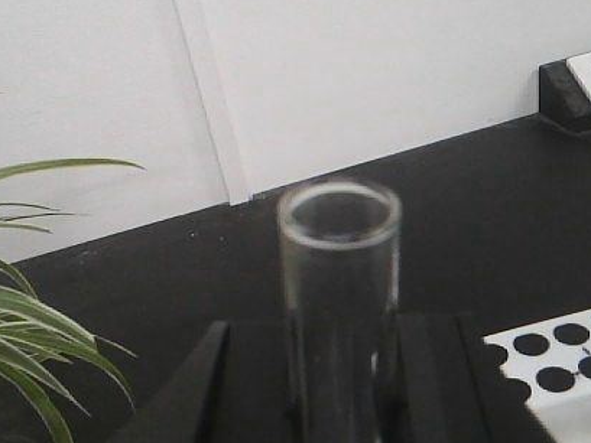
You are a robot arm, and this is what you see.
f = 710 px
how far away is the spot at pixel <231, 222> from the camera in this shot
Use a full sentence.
The photo places the spot at pixel <231, 222> at a depth of 0.859 m.
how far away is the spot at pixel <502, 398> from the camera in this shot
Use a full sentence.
The photo places the spot at pixel <502, 398> at a depth of 0.092 m.
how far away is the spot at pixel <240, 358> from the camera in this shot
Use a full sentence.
The photo places the spot at pixel <240, 358> at a depth of 0.109 m.
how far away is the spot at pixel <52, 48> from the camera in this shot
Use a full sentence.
The photo places the spot at pixel <52, 48> at a depth of 0.769 m.
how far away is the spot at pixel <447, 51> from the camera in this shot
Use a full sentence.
The photo places the spot at pixel <447, 51> at a depth of 0.887 m.
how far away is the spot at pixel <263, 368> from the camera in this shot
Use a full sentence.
The photo places the spot at pixel <263, 368> at a depth of 0.106 m.
